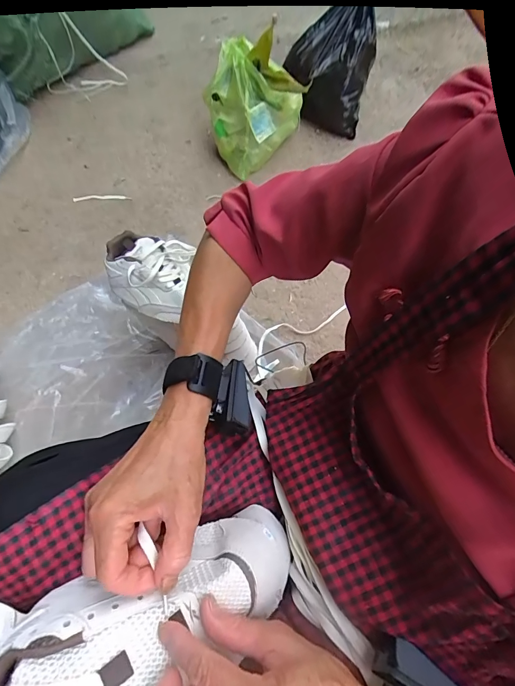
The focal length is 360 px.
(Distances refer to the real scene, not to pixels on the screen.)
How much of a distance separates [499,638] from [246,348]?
0.64m

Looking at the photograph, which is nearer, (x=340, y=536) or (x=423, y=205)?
(x=423, y=205)

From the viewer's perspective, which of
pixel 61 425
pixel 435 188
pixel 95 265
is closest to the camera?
pixel 435 188

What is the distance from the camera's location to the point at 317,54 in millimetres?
1036

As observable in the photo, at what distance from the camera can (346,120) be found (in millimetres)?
1083

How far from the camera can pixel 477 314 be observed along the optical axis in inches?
7.96

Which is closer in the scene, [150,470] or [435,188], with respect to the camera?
[435,188]

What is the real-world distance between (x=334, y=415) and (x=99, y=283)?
76.5cm

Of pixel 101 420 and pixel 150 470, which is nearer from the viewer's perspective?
pixel 150 470

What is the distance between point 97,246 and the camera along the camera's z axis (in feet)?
3.20

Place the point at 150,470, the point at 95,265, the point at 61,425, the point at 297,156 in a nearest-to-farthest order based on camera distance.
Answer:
the point at 150,470 → the point at 61,425 → the point at 95,265 → the point at 297,156

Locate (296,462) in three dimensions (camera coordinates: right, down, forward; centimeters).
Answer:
(3.5, 10.7, 32.5)

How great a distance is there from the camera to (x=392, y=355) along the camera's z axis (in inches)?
9.96

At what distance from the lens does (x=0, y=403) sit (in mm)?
684

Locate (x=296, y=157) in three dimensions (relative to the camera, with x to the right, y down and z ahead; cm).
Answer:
(11.7, -55.6, 109.4)

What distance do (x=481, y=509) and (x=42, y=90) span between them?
143.8 centimetres

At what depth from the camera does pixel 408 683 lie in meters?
0.25

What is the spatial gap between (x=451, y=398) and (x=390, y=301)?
76 millimetres

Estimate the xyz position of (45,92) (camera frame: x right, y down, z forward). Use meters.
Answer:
(-0.629, -0.744, 1.084)

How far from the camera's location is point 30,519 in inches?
11.34

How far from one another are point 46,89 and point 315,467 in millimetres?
1330

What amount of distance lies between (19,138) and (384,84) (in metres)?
1.17

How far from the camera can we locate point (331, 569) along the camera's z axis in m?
0.29
